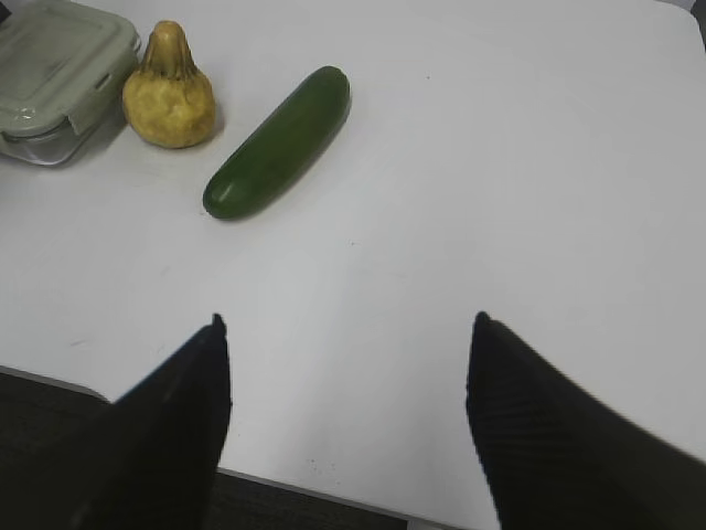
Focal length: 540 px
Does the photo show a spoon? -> no
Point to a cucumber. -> (277, 140)
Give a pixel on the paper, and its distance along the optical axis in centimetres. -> I don't see any paper in this image.
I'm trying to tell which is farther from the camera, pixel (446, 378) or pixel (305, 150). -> pixel (305, 150)
